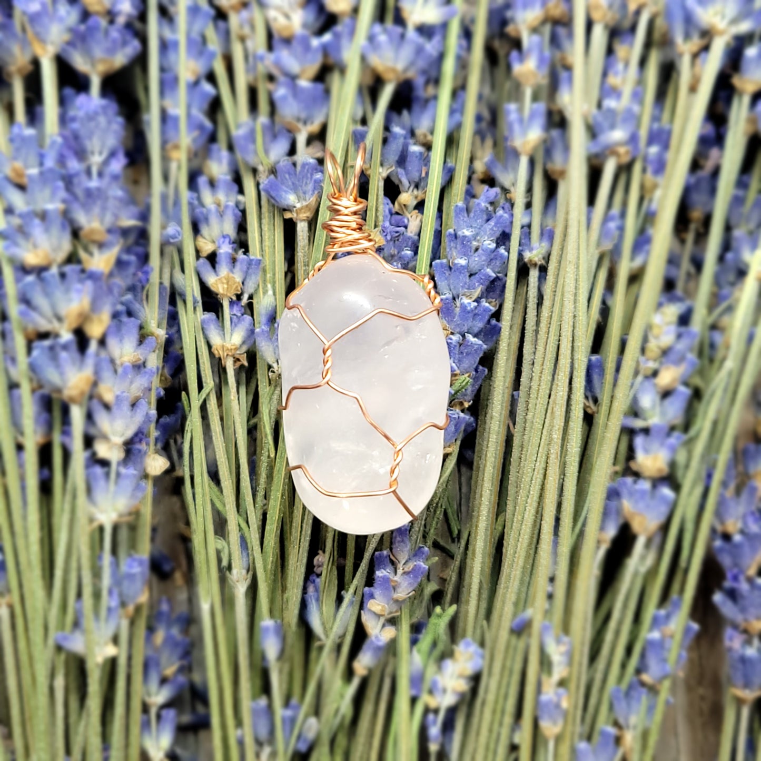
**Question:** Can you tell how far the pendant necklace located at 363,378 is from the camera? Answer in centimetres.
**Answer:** Roughly 12.3 cm.

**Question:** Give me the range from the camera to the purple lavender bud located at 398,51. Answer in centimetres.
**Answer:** I'd say 13.1 cm.

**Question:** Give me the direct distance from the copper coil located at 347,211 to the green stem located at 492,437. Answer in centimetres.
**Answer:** approx 3.1 cm

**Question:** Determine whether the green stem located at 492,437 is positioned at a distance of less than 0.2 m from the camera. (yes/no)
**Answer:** Yes.

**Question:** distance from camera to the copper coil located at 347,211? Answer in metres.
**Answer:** Around 0.127 m.

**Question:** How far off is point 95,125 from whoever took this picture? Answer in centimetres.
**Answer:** Its depth is about 12.7 cm.

